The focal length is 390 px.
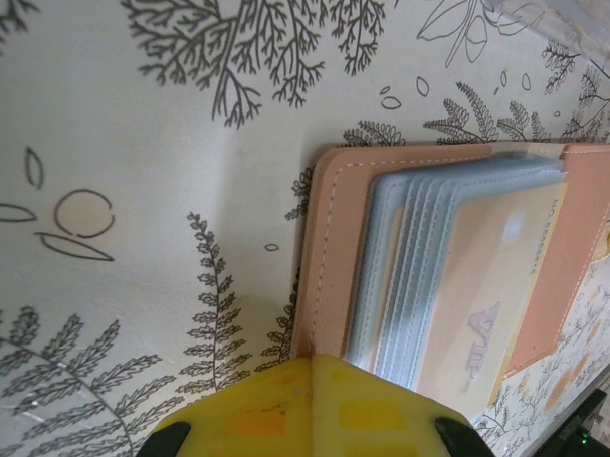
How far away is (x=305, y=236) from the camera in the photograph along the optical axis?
8.1 centimetres

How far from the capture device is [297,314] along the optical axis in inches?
3.40

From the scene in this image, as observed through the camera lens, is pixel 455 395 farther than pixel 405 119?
Yes

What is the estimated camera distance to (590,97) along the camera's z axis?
5.75 inches

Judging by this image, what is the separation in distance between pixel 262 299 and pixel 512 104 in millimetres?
92

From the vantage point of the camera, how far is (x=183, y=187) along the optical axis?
62mm

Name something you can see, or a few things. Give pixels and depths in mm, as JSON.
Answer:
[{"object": "tan card", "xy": [482, 292], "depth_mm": 113}]

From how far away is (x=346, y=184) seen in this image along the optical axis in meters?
0.079

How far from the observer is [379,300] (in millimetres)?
93

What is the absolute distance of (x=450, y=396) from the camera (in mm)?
128

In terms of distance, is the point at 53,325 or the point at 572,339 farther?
the point at 572,339

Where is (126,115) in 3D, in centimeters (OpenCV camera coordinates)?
(-2.4, -1.6, 5.3)

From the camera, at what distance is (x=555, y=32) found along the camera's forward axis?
111 mm

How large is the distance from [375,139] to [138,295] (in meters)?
0.056

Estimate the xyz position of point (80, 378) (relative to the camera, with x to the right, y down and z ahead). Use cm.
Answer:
(-3.6, 2.4, 6.2)

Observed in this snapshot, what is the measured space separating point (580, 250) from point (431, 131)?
145 mm

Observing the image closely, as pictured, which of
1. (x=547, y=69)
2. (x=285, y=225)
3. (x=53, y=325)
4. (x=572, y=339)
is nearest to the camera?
(x=53, y=325)

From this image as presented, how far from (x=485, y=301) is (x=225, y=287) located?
3.24 inches
